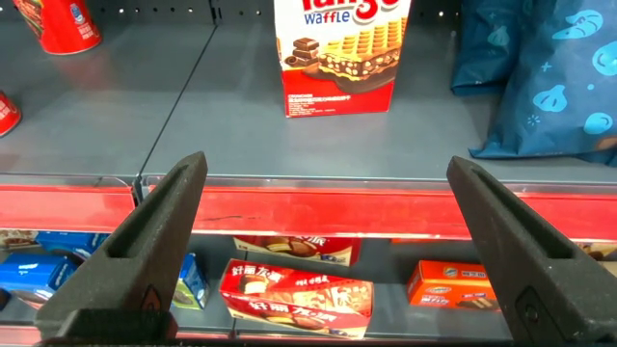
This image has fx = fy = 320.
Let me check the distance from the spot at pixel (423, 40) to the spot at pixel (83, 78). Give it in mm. They're about 413 millimeters apart.
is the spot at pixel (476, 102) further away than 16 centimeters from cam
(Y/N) Y
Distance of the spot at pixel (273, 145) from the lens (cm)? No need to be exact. That's 27 centimeters.
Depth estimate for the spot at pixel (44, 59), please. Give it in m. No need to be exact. Looks like 0.38 meters.
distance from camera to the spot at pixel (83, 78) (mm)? 354 millimeters.
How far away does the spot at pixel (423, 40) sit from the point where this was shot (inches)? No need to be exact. That's 16 inches.
